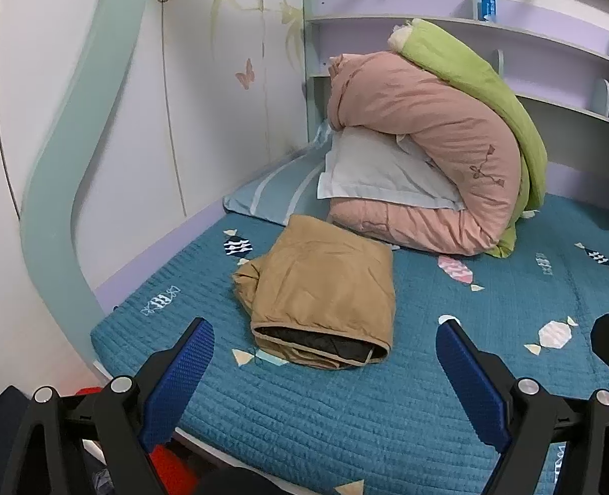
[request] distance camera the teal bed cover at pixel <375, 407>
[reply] About 39.2 cm.
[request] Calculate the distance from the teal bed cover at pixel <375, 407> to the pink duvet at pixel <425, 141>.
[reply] roughly 56.3 cm
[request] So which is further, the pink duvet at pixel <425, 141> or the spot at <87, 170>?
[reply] The pink duvet at pixel <425, 141>, by depth.
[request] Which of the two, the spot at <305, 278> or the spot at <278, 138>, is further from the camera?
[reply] The more distant is the spot at <278, 138>.
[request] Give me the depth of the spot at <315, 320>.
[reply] 44.7 cm or so.
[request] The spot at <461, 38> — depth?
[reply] The depth is 81.6 cm.
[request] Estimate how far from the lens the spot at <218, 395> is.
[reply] Roughly 41.0 cm.
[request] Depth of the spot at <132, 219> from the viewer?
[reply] About 59.8 cm.
